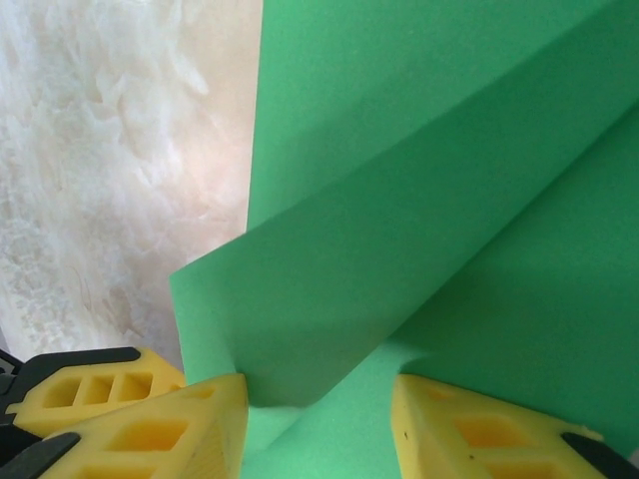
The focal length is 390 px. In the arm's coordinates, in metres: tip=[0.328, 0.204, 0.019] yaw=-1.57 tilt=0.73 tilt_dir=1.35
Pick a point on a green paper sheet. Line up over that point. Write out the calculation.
Green paper sheet: pixel (389, 174)
Spot straight below the gripper: (322, 392)
Offset right in the image ≈ 0.014 m
Offset up in the image ≈ 0.052 m
Image right, in the arm's axes = (cos(yaw), sin(yaw)) = (cos(-1.57), sin(-1.57)) = (0.001, -1.000)
Image up, in the arm's axes = (-sin(yaw), cos(yaw)) = (1.000, 0.001)
Move = offset right × image right + offset up × image up = 0.014 × (0.001, -1.000) + 0.052 × (1.000, 0.001) = (0.052, -0.014) m
Target = tip + move = (0.328, 0.204) + (0.052, -0.014) = (0.380, 0.190) m
Length of the move = √(0.052² + (-0.014)²) = 0.054 m
Lined up before the move (within 0.02 m)? 0.054 ≥ 0.02, so no
